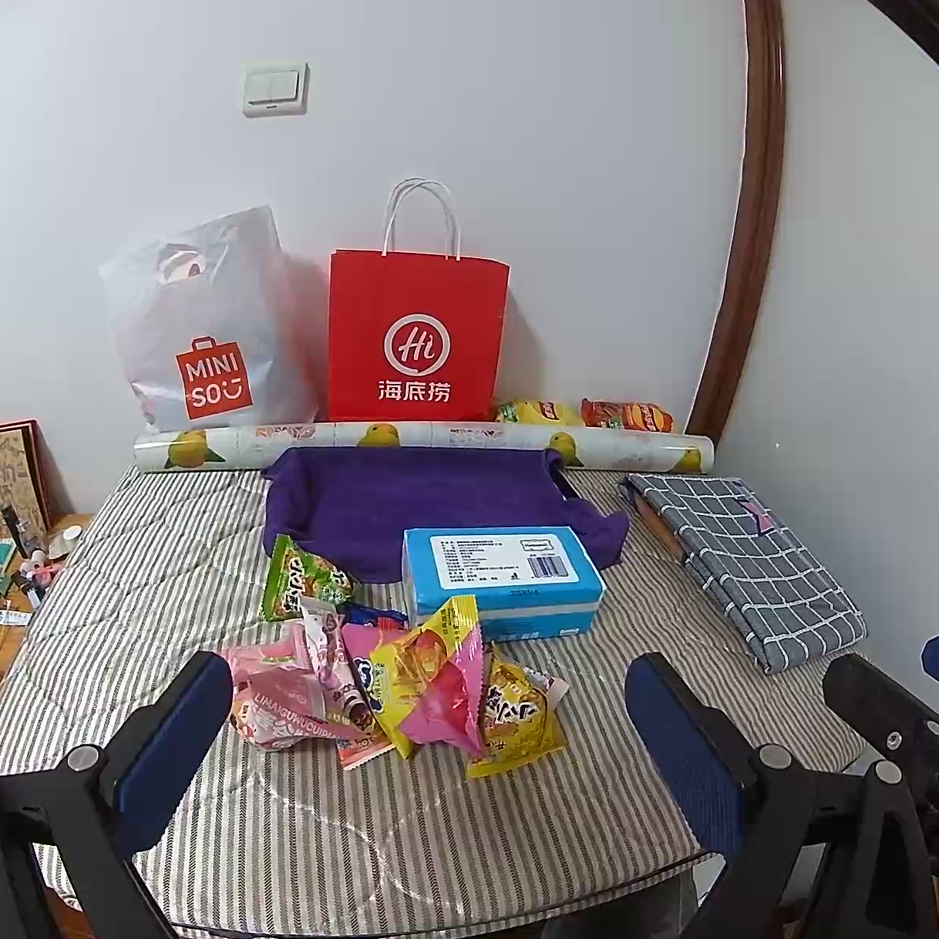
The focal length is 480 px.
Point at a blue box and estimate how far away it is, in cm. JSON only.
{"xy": [534, 582], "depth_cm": 36.2}
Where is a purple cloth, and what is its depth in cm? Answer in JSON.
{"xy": [345, 505], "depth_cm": 52.9}
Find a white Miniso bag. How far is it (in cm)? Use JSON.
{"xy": [200, 304], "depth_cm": 46.9}
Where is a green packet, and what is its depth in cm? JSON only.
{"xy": [294, 575], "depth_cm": 37.3}
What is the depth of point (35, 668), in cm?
28.6
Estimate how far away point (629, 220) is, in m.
0.597
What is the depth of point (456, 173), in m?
0.537
